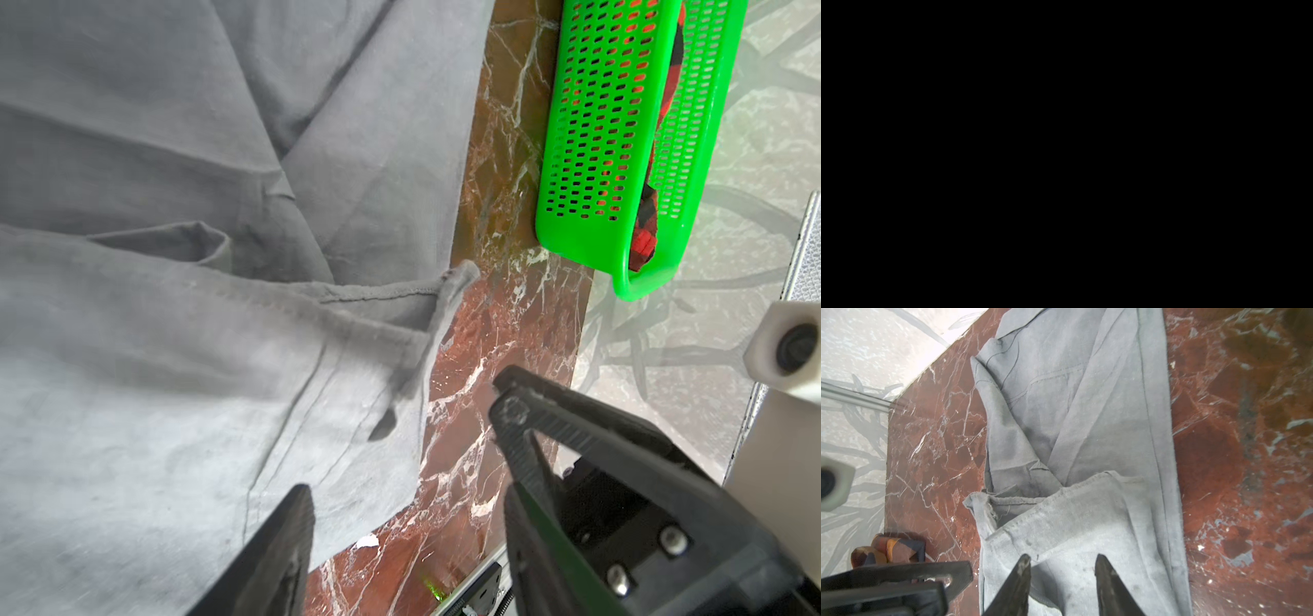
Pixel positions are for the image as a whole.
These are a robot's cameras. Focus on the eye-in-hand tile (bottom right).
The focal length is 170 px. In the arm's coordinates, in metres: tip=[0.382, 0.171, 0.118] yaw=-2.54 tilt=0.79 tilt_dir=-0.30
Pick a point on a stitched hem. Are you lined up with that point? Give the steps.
Stitched hem: pixel (1060, 491)
Going straight down, the gripper lands at: (1094, 537)
Error right in the picture ~ -0.019 m
Error up in the picture ~ 0.034 m
Picture right, in the arm's axes = (cos(yaw), sin(yaw)) = (cos(-2.54), sin(-2.54)) = (-0.824, -0.566)
Picture up, in the arm's axes = (-sin(yaw), cos(yaw)) = (0.566, -0.824)
Move = error right * picture right + error up * picture up = -0.019 * (-0.824, -0.566) + 0.034 * (0.566, -0.824) = (0.035, -0.017) m
Target = tip + move = (0.382, 0.171) + (0.035, -0.017) = (0.417, 0.154) m
Length of the move = sqrt(0.035**2 + (-0.017)**2) = 0.039 m
Lined up (within 0.02 m)? 0.039 >= 0.02, so no
